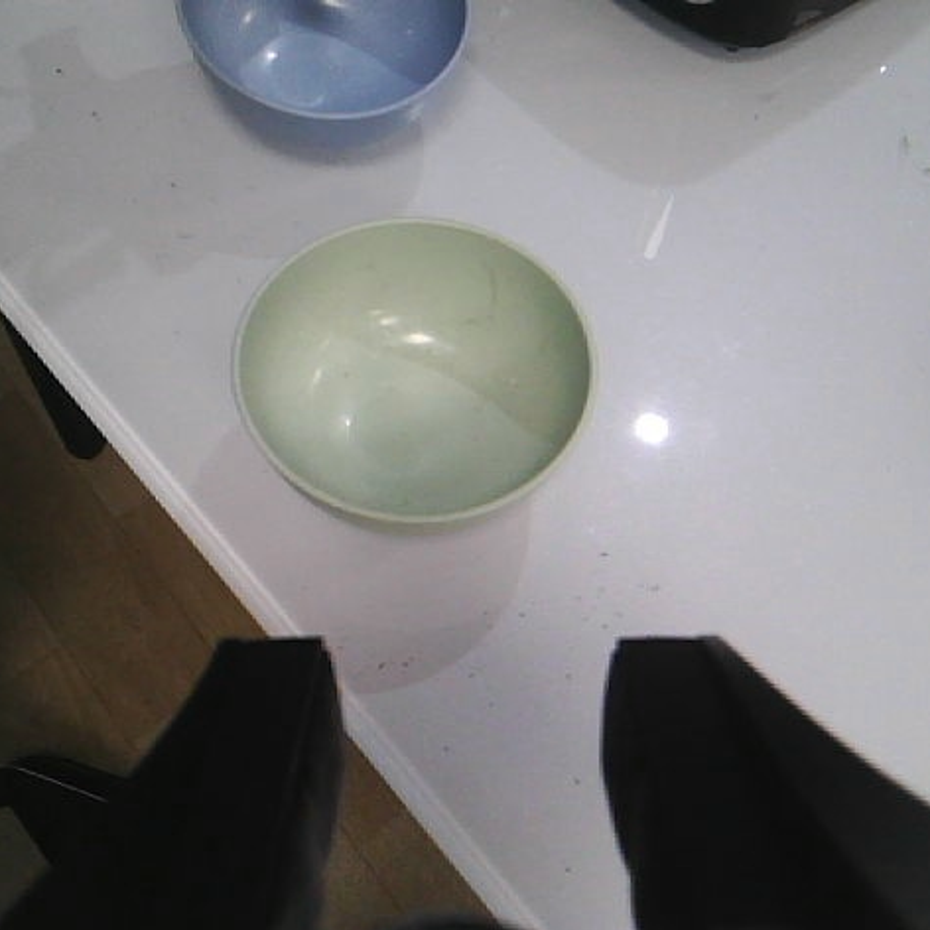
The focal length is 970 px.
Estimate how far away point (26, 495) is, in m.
1.237
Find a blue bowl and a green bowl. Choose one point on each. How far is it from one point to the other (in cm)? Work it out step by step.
Blue bowl: at (304, 58), depth ≈ 50.7 cm
Green bowl: at (412, 373), depth ≈ 40.1 cm
Gap in the image plane ≈ 18.2 cm
Depth gap = 50.7 - 40.1 = 10.6 cm
Distance = √(gap in the image plane² + depth gap²) = √(18.2² + 10.6²) = 21.1 cm
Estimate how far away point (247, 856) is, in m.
0.077
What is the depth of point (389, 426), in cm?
39.0
